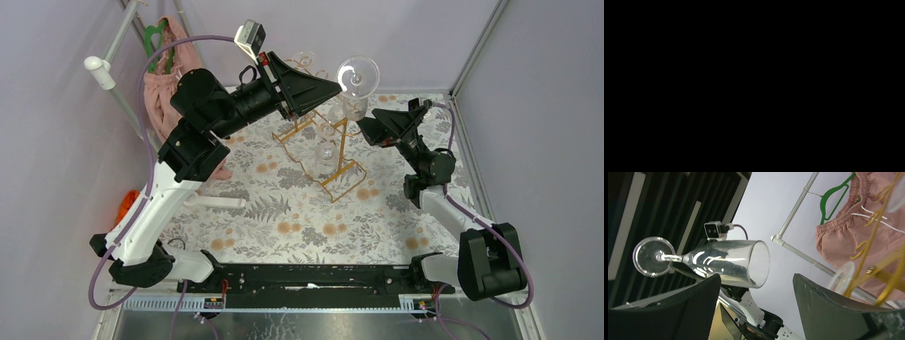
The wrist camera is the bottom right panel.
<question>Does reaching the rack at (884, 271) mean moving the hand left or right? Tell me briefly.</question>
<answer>With respect to the fingers, the rack at (884, 271) is located on the right.</answer>
